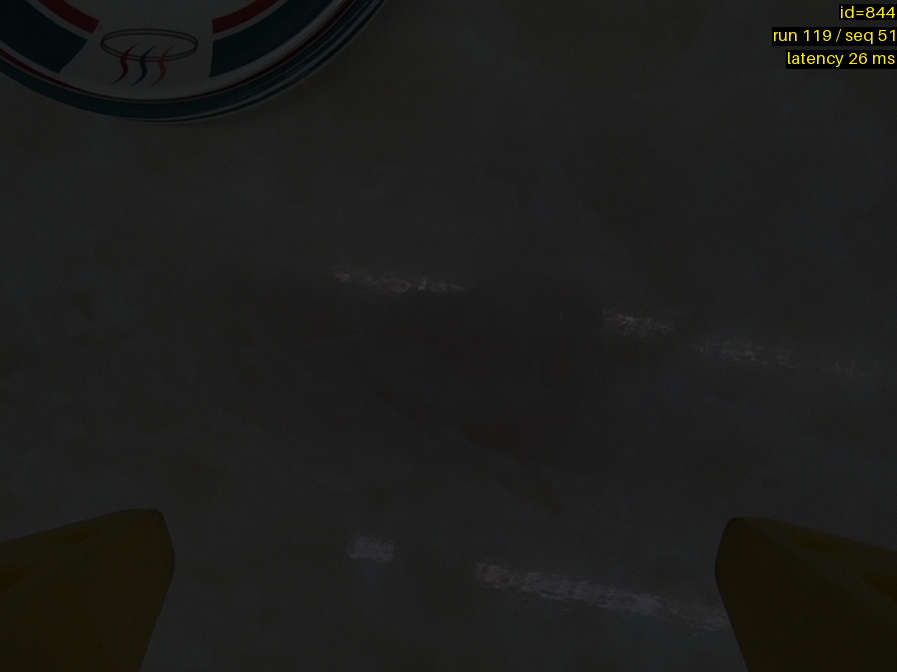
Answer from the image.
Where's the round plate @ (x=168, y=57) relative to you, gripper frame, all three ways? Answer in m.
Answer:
0.096 to the left, then 0.078 up, then 0.144 forward
